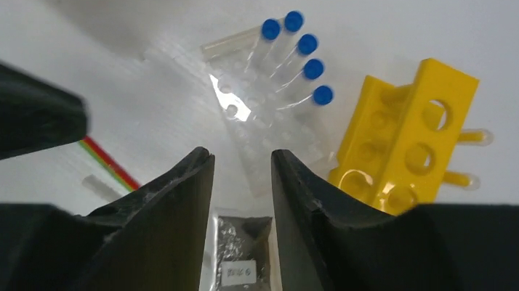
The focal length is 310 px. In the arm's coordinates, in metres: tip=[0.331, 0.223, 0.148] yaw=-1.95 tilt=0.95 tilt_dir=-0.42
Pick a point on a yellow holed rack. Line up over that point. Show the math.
Yellow holed rack: pixel (403, 135)
Going straight down, the gripper lands at: (233, 147)
Gap right in the picture ≈ 0.109 m
Gap up in the picture ≈ 0.011 m
Picture right, in the arm's axes = (cos(yaw), sin(yaw)) = (cos(-1.95), sin(-1.95)) = (-0.370, -0.929)
Picture up, in the arm's axes = (-sin(yaw), cos(yaw)) = (0.929, -0.370)
Move = gap right · picture right + gap up · picture up = 0.109 · (-0.370, -0.929) + 0.011 · (0.929, -0.370) = (-0.030, -0.105) m
Goal = tip + move = (0.331, 0.223) + (-0.030, -0.105) = (0.301, 0.118) m
Distance to move = √((-0.030)² + (-0.105)²) = 0.109 m
Lined up before the move (within 0.02 m)? 0.109 ≥ 0.02, so no
